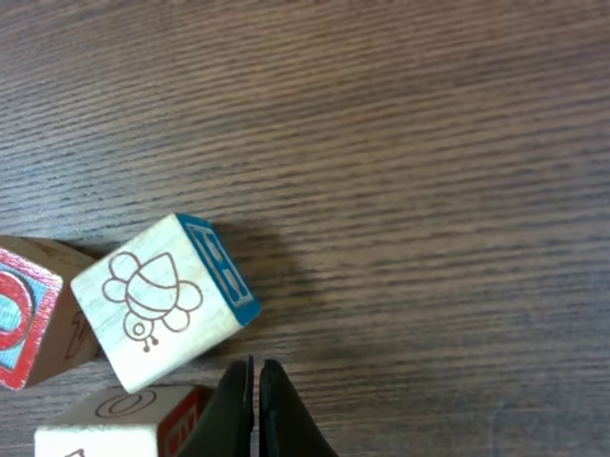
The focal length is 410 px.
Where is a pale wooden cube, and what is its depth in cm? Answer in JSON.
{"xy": [164, 296], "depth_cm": 9.0}
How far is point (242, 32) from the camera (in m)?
0.123
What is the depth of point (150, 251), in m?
0.091
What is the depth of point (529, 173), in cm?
10.7
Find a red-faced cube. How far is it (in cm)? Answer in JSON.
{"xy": [9, 325], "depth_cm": 9.7}
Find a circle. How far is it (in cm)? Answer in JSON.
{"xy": [122, 405], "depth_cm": 10.4}
